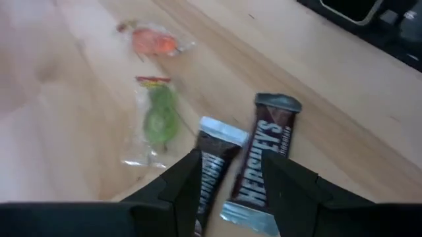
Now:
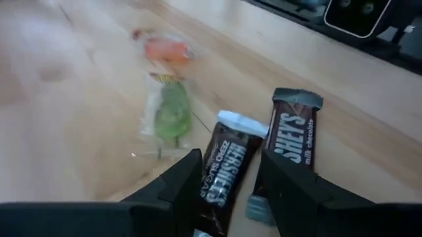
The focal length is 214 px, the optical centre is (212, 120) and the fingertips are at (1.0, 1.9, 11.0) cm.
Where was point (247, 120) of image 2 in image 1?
[228, 127]
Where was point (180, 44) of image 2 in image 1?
[167, 37]
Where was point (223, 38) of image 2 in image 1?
[211, 24]
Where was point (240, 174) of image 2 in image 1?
[217, 185]
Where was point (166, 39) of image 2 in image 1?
[153, 32]
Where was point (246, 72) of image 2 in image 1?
[233, 67]
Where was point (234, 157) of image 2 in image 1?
[212, 169]
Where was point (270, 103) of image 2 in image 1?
[252, 105]
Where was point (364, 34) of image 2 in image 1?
[360, 19]
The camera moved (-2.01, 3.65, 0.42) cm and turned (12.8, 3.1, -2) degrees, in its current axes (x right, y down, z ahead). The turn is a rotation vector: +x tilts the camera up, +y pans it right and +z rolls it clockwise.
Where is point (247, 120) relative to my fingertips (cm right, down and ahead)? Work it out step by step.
In image 1: (228, 127)
Lens distortion: small
Without the rotation = (228, 127) rotated by (-12.8, -3.1, 2) degrees = (216, 176)
Parallax in y = 176 - 120 = 56 px
Pixels from centre = 176 - 120 = 56 px
Depth = (focal length * move down - pixels from centre * move ahead) / parallax = (214 * 3.65 - 56 * 0.42) / 56 = (781.1 - 23.52) / 56 = 757.58 / 56 = 13.5 cm
Right of the camera = (x - centre x) * depth / focal length = (247 - 212) * 13.5 / 214 = 2.2 cm
Down from the camera = (y - centre y) * depth / focal length = (120 - 120) * 13.5 / 214 = 0.0 cm
From the fingertips = (right, down, depth) - fingertips = (2.2, 0.0, 13.5) - (1.0, 1.9, 11.0) = (1.2, -1.9, 2.5) cm
Between the fingers? no
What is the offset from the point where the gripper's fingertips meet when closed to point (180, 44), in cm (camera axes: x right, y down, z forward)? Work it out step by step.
In image 1: (167, 37)
Lens distortion: small
Without the rotation = (167, 37) rotated by (-12.8, -3.1, 2) degrees = (160, 86)
Parallax in y = 86 - 44 = 42 px
Pixels from centre = 86 - 120 = -34 px
Depth = (focal length * move down - pixels from centre * move ahead) / parallax = (214 * 3.65 - (-34) * 0.42) / 42 = (781.1 - (-14.28)) / 42 = 795.38 / 42 = 18.9 cm
Right of the camera = (x - centre x) * depth / focal length = (180 - 212) * 18.9 / 214 = -2.8 cm
Down from the camera = (y - centre y) * depth / focal length = (44 - 120) * 18.9 / 214 = -6.7 cm
From the fingertips = (right, down, depth) - fingertips = (-2.8, -6.7, 18.9) - (1.0, 1.9, 11.0) = (-3.8, -8.6, 7.9) cm
Between the fingers? no
